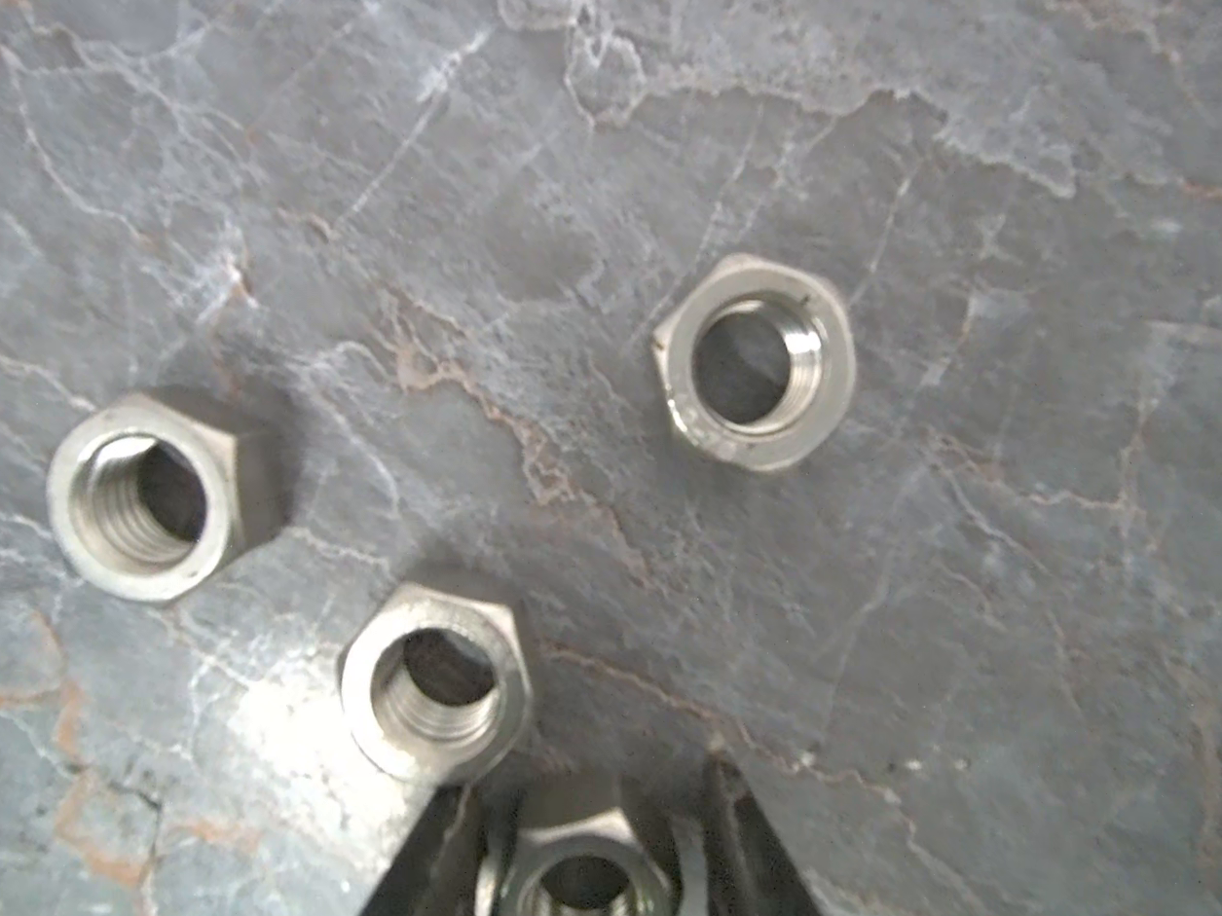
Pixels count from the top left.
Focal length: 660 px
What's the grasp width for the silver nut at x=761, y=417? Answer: 2.5 centimetres
